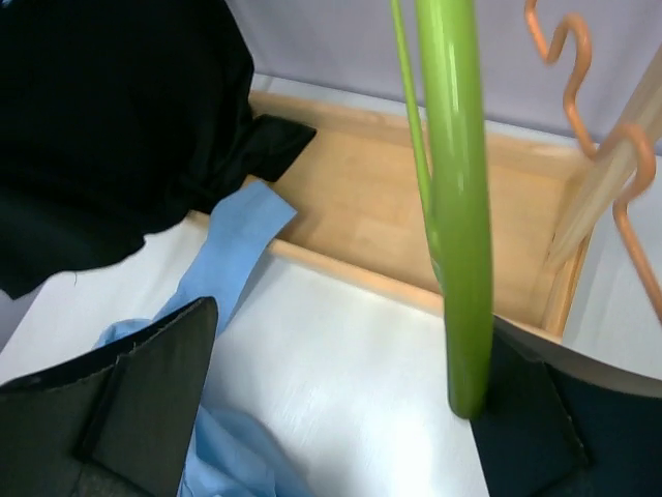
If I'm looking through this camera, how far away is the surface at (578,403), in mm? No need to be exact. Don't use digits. sixty-nine millimetres
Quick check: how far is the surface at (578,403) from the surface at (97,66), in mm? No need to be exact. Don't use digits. five hundred eleven millimetres
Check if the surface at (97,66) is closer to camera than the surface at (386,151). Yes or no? yes
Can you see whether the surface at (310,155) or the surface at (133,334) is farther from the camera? the surface at (310,155)
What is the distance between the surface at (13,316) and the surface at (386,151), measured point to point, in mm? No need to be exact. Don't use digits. seven hundred ten millimetres
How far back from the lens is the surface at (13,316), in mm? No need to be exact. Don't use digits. seven hundred fifteen millimetres
